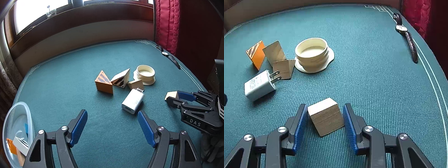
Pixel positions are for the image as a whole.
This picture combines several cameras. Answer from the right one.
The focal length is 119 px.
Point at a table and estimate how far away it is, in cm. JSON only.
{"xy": [383, 75], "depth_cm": 14.7}
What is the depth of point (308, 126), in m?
0.119
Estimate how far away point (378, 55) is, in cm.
17.2
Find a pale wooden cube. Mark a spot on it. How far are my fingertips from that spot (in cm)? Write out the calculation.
Where the fingertips would meet: at (327, 108), depth ≈ 12.9 cm
Pale wooden cube: at (326, 116), depth ≈ 10.9 cm
Ahead = object depth - fingertip depth = 10.9 - 12.9 = -2.0 cm
Right of the fingertips ≈ -0.1 cm
Down from the fingertips ≈ 0.2 cm
Straight-line distance = √(ahead² + right² + down²) = √((-2.0)² + (-0.1)² + 0.2²) = 2.0 cm
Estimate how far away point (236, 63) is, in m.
0.220
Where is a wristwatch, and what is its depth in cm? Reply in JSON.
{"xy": [407, 36], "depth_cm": 17.5}
